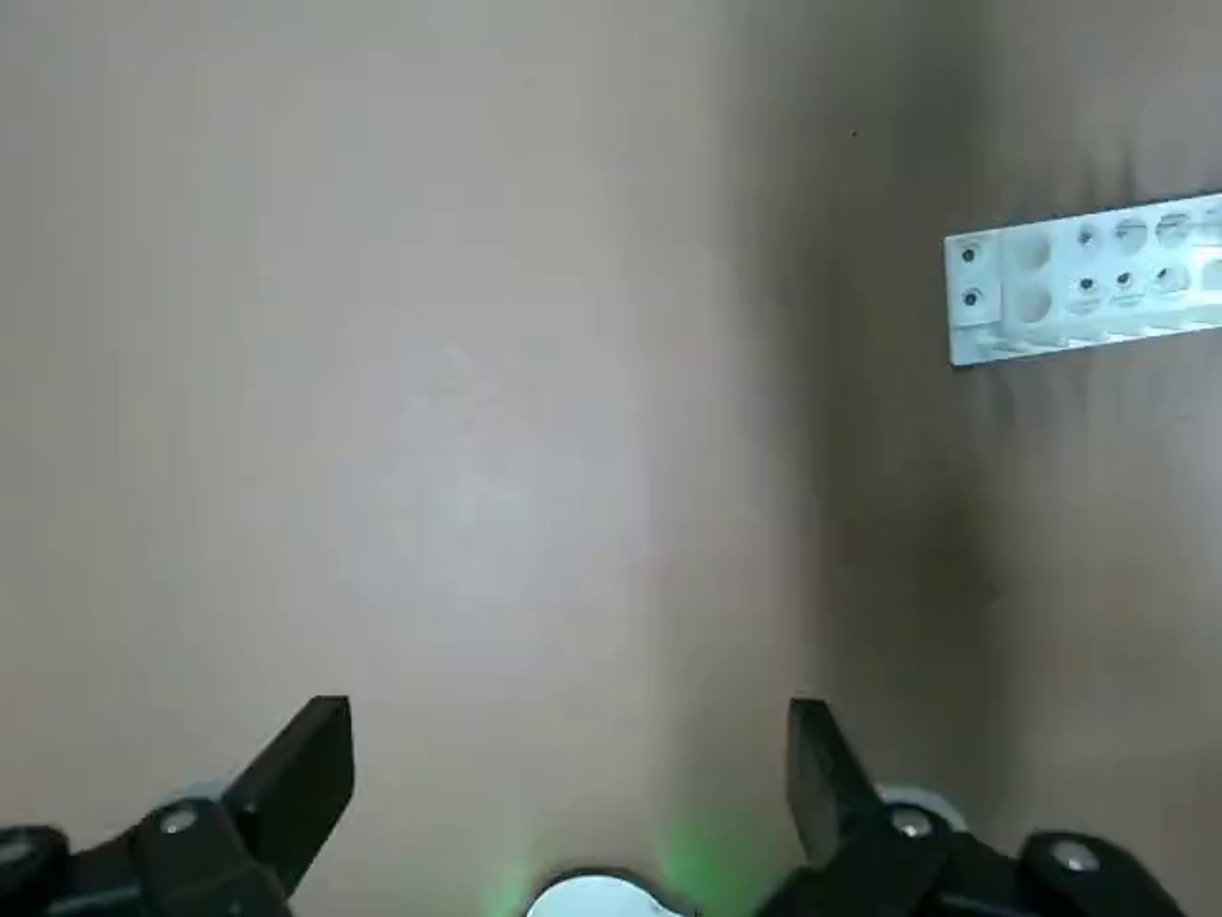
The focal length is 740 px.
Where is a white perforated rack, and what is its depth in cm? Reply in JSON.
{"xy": [1135, 272], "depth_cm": 51.1}
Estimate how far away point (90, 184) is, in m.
0.58
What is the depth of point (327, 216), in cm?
57.5
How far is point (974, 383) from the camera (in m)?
0.59
